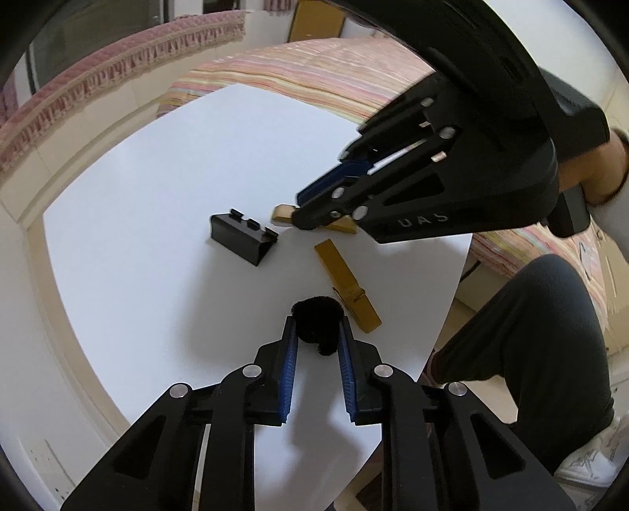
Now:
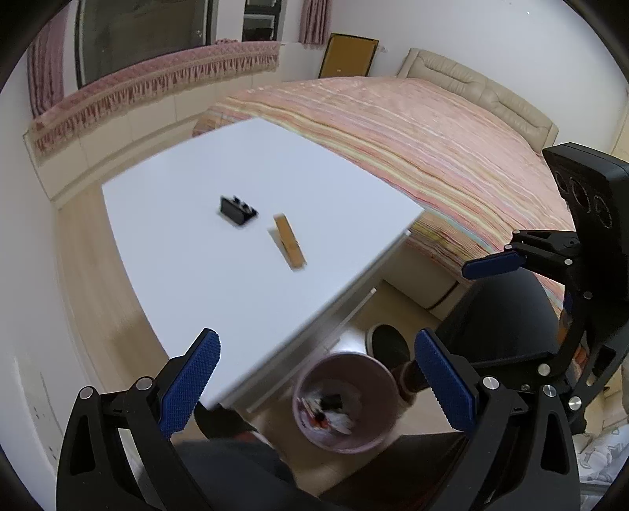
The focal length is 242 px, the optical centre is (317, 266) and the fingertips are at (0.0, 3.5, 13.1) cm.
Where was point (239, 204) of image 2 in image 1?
[242, 223]
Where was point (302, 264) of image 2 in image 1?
[376, 324]
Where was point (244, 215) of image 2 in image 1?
[260, 246]
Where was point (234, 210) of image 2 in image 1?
[239, 238]
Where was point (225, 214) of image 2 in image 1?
[223, 245]
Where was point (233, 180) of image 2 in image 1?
[218, 178]
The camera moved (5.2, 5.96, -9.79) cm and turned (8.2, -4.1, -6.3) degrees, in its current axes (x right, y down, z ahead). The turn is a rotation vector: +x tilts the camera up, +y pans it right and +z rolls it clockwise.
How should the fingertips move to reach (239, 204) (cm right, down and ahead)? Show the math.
Match in image 1: (242, 223)
Lens distortion: small
Without the rotation = (242, 223) rotated by (-8.2, 4.1, 6.3) degrees = (265, 252)
Parallax in y = 252 - 204 = 48 px
Pixels from centre = 252 - 266 = -14 px
Depth = (focal length * move down - pixels from centre * move ahead) / parallax = (242 * 5.96 - (-14) * (-9.79)) / 48 = (1442.32 - 137.06) / 48 = 1305.26 / 48 = 27.2 cm
Right of the camera ≈ -9.3 cm
Down from the camera ≈ -7.4 cm
From the fingertips = (right, down, depth) - fingertips = (-9.3, -7.4, 27.2) - (0.0, 3.5, 13.1) = (-9.3, -10.9, 14.1) cm
Between the fingers? no
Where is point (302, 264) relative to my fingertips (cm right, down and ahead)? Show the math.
Match in image 1: (376, 324)
Lens distortion: small
Without the rotation = (376, 324) rotated by (-8.2, 4.1, 6.3) degrees = (389, 371)
Parallax in y = 371 - 264 = 107 px
Pixels from centre = 371 - 266 = 105 px
Depth = (focal length * move down - pixels from centre * move ahead) / parallax = (242 * 5.96 - 105 * (-9.79)) / 107 = (1442.32 - (-1027.95)) / 107 = 2470.27 / 107 = 23.1 cm
Right of the camera = (x - centre x) * depth / focal length = (302 - 317) * 23.1 / 242 = -1.4 cm
Down from the camera = (y - centre y) * depth / focal length = (264 - 266) * 23.1 / 242 = -0.2 cm
From the fingertips = (right, down, depth) - fingertips = (-1.4, -0.2, 23.1) - (0.0, 3.5, 13.1) = (-1.4, -3.7, 10.0) cm
Between the fingers? no
